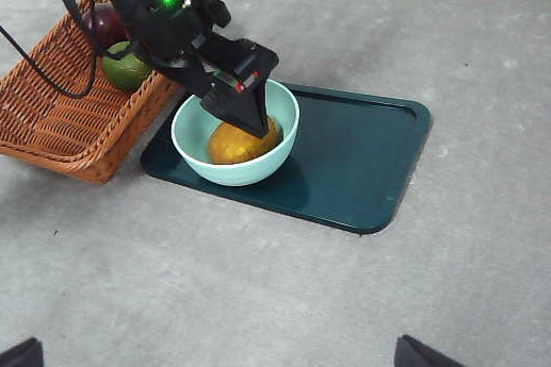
[INFO] fingers to the ridged mint bowl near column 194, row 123 forward along the approach axis: 38 centimetres
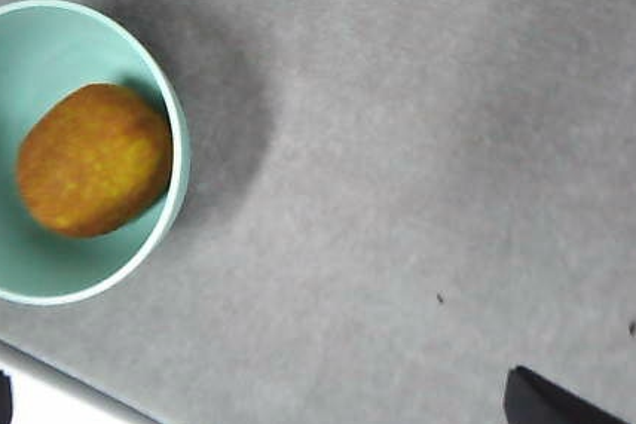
[INFO] fingers to the mint-green bowl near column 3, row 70 forward along the approach axis: 20 centimetres
